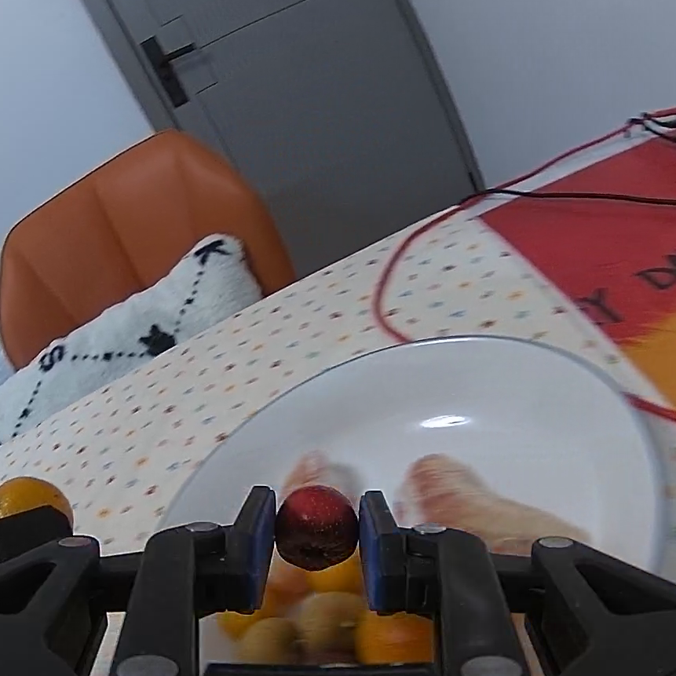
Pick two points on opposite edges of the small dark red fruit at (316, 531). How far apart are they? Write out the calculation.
True size ≈ 2.0 cm
Edge pixels: (316, 484), (316, 571)
Apparent size = 571 - 484 = 87 px
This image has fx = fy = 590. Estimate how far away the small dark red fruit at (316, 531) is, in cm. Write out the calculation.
Distance from the camera = focal length · true size / apparent size = 590 · 2.0 / 87 = 13.6 cm
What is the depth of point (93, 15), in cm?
144.5
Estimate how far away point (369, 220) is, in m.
1.91
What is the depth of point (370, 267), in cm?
47.1
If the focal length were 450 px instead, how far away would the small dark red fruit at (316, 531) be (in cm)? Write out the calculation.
Distance from the camera = focal length · true size / apparent size = 450 · 2.0 / 87 = 10.3 cm
